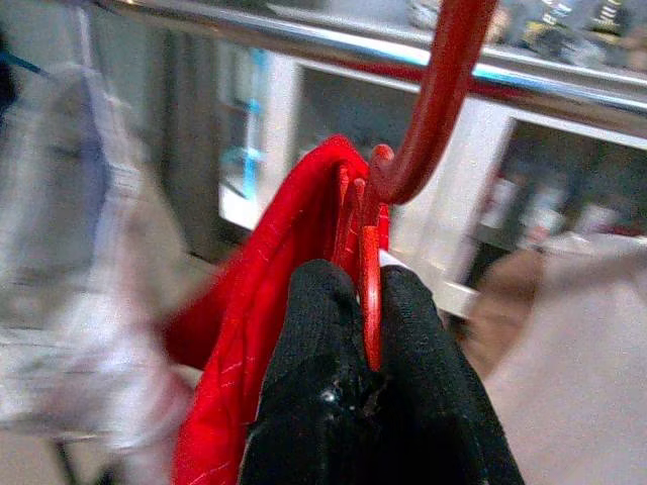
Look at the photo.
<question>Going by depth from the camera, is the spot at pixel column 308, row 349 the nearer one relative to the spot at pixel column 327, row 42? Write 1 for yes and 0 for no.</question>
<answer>1</answer>
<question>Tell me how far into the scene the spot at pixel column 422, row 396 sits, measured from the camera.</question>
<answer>0.060 metres</answer>
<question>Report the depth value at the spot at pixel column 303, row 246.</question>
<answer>0.163 metres</answer>
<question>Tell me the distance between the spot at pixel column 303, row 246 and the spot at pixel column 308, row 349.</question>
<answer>0.100 metres</answer>
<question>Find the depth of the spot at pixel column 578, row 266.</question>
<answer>0.278 metres</answer>
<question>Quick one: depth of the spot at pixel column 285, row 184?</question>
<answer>0.163 metres</answer>
